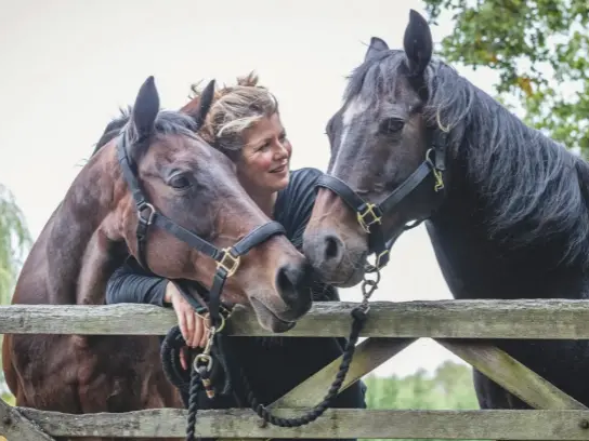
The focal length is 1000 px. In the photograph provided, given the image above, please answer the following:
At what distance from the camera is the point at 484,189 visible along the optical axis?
3.88 m

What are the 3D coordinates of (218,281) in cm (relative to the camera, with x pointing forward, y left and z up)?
(343, 26, -21)

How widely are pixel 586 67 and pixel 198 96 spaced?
8.22 m

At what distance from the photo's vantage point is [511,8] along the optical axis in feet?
39.0

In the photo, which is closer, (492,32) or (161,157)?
(161,157)

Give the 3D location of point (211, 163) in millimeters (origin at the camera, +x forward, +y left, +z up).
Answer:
(3717, 307, 211)

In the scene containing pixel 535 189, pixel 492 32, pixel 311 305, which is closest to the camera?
pixel 311 305

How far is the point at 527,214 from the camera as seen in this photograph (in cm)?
386

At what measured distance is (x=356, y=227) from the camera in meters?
3.60

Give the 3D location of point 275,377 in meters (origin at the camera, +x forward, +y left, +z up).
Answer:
(3.94, 0.07, -0.62)

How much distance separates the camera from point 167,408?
12.8ft

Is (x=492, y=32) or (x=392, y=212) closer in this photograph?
(x=392, y=212)

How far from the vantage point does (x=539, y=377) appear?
3451 mm

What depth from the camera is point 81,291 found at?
4.13 metres

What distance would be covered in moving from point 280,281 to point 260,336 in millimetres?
595

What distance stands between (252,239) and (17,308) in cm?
101

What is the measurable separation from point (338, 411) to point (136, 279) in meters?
0.98

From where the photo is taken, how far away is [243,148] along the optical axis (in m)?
3.98

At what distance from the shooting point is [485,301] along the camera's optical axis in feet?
11.3

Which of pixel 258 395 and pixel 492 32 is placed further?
pixel 492 32

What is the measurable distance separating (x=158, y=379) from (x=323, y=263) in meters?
1.03

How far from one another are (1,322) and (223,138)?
43.5 inches

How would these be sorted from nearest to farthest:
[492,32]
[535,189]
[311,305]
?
[311,305] → [535,189] → [492,32]
